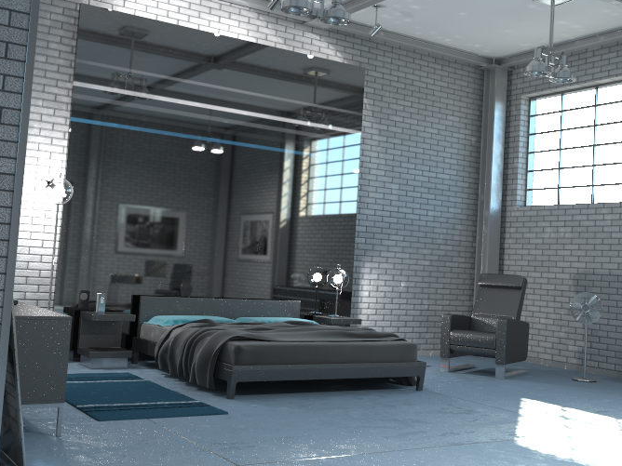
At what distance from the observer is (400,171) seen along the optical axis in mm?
10401

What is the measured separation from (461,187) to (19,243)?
5.60 metres

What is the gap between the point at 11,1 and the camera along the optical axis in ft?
12.1

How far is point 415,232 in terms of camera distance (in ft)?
34.5

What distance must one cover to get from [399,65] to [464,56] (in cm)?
95

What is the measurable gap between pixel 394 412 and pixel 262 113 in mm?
4194

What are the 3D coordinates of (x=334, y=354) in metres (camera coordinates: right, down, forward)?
(0.20, 1.02, 6.96)

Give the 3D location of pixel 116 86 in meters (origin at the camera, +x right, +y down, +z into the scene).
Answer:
(-1.94, -1.48, 8.39)

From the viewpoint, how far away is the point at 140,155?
851 centimetres

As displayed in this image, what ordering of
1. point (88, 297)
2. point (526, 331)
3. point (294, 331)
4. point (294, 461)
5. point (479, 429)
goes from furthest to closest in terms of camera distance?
point (526, 331), point (88, 297), point (294, 331), point (479, 429), point (294, 461)

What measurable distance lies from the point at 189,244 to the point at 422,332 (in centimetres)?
343

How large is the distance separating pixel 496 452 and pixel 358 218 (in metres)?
5.36

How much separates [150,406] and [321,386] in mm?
1915

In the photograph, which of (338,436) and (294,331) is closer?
(338,436)

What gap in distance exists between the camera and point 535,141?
35.4 feet

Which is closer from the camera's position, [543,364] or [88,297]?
[88,297]

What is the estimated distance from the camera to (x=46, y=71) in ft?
26.8

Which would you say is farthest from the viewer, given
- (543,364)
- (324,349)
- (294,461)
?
(543,364)

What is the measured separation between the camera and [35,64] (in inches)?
320

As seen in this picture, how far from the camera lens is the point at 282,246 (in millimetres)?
9353

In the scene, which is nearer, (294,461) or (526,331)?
(294,461)

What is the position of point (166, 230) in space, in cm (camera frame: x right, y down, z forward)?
(-149, -3, 865)

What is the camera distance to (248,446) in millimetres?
4811
